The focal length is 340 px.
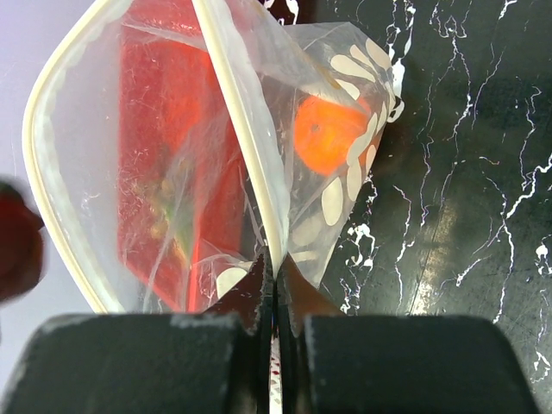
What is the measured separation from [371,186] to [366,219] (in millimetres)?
30

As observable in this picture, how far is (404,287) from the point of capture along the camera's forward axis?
0.285 m

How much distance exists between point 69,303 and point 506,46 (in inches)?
34.24

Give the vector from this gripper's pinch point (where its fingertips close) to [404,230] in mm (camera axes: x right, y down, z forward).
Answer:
(107, -3, 133)

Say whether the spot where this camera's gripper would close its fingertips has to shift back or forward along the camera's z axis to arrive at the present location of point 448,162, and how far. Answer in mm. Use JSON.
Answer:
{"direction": "forward", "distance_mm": 105}

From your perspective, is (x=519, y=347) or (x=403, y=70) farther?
(x=403, y=70)

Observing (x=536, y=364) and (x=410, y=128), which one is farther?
(x=410, y=128)

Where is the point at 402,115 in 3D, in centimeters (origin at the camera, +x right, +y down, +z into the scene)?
(10.2, -7.9, 27.9)

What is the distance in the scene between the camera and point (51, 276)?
2.308 ft

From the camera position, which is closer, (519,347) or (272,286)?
(272,286)

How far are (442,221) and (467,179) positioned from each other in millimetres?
36

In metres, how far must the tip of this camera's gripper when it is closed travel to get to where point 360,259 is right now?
0.186

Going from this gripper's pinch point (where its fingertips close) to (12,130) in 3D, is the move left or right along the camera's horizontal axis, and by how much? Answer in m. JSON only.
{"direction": "left", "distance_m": 0.468}

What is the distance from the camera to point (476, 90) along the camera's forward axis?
9.34 inches

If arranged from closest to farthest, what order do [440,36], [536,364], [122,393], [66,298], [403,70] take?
[122,393] < [536,364] < [440,36] < [403,70] < [66,298]

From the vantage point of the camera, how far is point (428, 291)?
10.62 inches

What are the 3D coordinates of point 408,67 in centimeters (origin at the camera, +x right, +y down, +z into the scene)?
(10.5, -11.7, 27.4)

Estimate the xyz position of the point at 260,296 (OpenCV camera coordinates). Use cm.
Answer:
(-0.5, 2.3, 9.2)

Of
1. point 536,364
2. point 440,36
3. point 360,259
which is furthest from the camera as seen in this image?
point 360,259

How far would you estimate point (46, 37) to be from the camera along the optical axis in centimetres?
57.5

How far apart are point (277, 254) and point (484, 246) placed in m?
0.186

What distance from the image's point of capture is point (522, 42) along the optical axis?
0.710 ft

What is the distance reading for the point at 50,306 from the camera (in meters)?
0.723

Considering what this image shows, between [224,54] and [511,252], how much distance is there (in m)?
0.234

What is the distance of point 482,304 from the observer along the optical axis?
24.1 centimetres

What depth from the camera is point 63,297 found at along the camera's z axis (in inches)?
28.84

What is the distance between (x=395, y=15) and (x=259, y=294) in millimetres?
283
